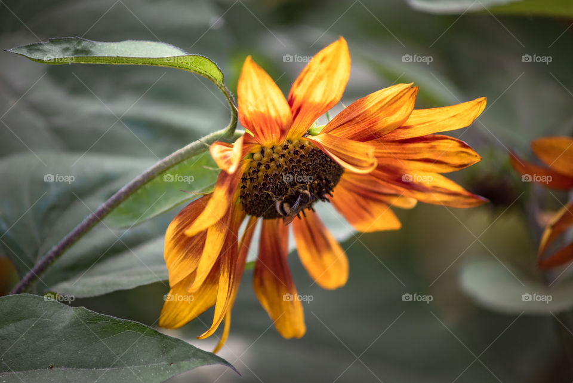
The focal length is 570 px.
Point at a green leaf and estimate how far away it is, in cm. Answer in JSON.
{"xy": [118, 55], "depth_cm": 15.7}
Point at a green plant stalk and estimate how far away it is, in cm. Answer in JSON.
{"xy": [123, 196], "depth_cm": 17.1}
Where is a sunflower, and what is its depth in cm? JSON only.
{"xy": [305, 178], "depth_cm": 19.0}
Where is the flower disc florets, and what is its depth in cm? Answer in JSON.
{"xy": [287, 179], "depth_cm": 18.8}
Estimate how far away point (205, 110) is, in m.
0.29
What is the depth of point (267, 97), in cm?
15.8
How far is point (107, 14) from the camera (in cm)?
29.3
